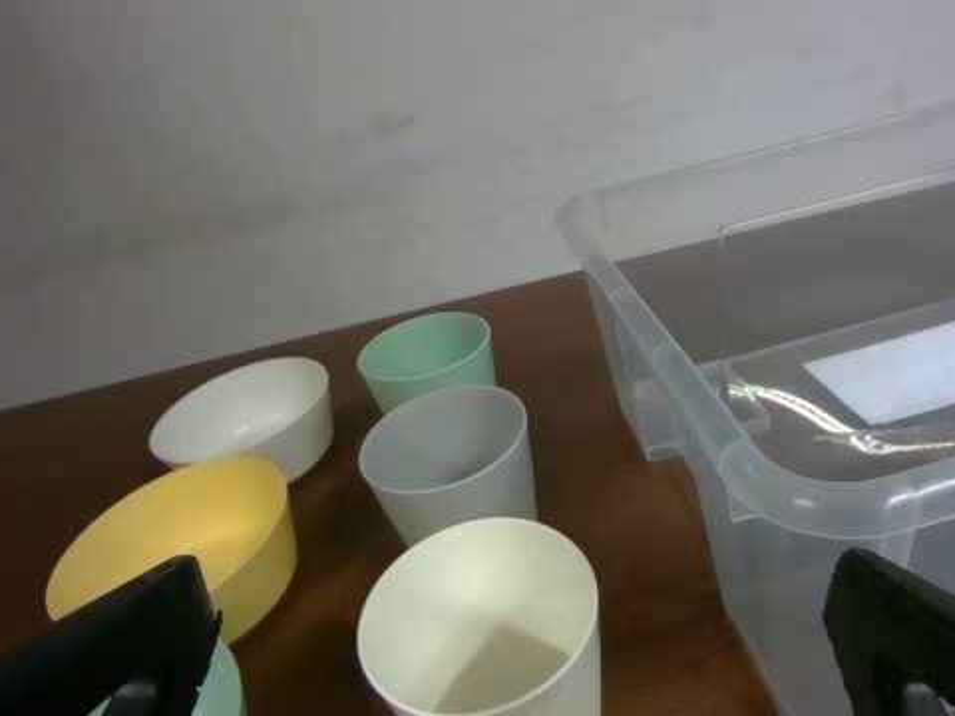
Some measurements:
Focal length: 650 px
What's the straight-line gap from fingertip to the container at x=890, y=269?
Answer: Around 16.2 inches
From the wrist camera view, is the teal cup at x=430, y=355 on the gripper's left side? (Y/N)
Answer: Y
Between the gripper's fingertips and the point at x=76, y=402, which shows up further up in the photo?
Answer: The point at x=76, y=402
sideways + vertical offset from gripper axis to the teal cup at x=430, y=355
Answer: Left by 2.4 inches, then down by 4.0 inches
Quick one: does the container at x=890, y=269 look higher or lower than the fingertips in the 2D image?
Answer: Higher
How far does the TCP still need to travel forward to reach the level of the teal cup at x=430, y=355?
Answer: Around 11.4 inches
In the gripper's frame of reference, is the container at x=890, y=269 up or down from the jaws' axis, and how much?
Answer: Down by 2.3 inches
